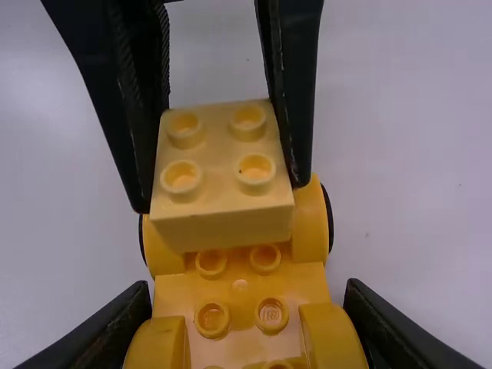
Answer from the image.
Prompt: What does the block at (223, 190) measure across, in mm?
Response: Looks like 32 millimetres.

